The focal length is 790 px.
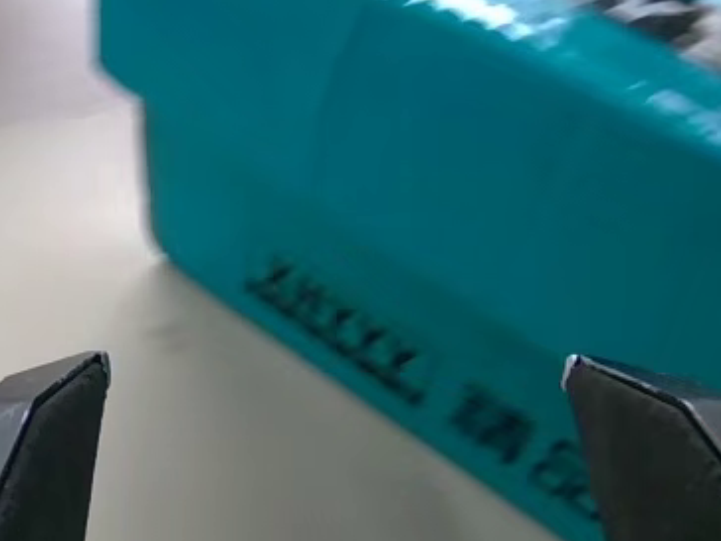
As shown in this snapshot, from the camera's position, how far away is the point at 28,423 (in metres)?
0.07

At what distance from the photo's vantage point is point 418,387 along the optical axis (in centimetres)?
17.4

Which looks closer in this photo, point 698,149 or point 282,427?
point 698,149

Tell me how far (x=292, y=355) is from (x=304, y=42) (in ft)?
0.28

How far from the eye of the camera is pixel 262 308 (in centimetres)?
19.3

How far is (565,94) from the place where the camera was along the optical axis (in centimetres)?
11.5

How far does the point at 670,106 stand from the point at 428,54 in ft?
0.11

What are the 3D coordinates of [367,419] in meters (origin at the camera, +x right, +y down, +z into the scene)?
(0.002, 0.035, 0.185)

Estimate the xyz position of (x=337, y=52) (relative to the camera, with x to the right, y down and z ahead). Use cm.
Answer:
(-0.4, -3.5, 13.0)

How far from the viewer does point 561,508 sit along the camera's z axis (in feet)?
0.54

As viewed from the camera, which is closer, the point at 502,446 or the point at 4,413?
the point at 4,413

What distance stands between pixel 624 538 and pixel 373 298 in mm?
86

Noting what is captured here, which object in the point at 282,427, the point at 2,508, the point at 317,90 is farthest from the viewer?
the point at 282,427

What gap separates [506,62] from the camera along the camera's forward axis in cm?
11.7

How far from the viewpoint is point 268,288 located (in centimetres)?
18.8

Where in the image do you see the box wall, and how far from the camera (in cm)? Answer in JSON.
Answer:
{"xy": [531, 161], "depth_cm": 12.1}

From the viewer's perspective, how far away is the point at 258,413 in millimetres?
180
